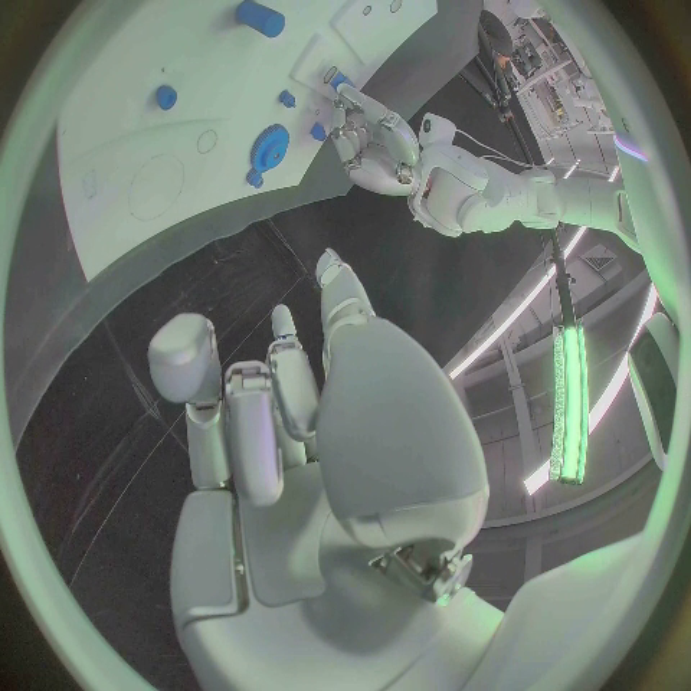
* **the gear near column 268, row 148 z-depth:** 193 mm
* **how much farther point column 511, row 349 is than point column 313, row 300:** 1207 mm
* **measured distance the gear near column 268, row 148 to point column 208, row 179:** 83 mm
* **d_depth(point column 488, row 245, point column 254, row 144):** 698 mm
* **depth at point column 208, row 179:** 166 mm
* **d(point column 488, row 245, point column 275, row 151):** 1203 mm
* **measured depth of point column 275, row 151:** 203 mm
